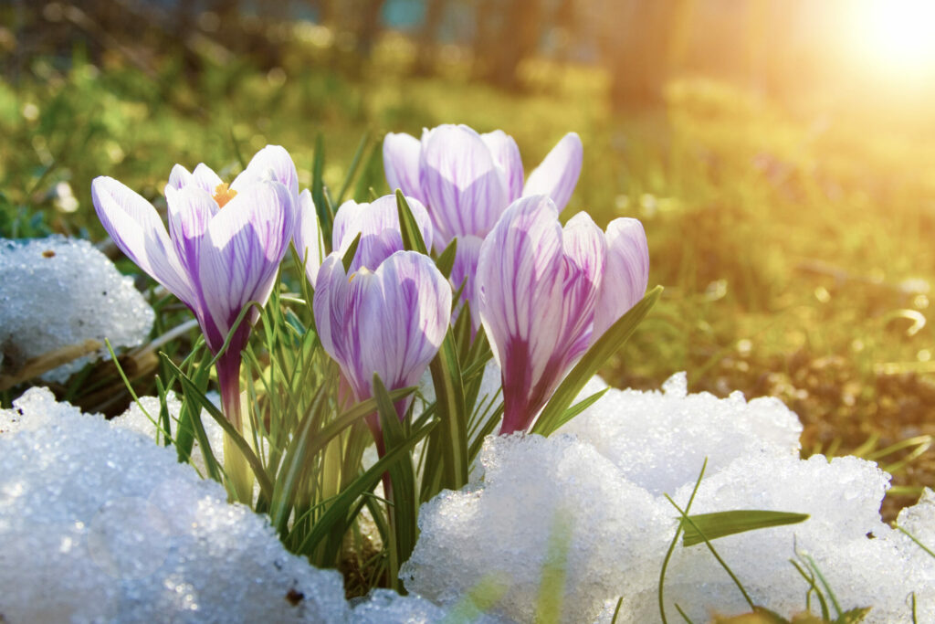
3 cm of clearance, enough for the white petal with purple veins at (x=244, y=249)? yes
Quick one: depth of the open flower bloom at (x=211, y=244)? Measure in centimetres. about 26.0 cm
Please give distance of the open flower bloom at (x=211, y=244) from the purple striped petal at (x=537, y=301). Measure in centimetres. about 6.2 cm
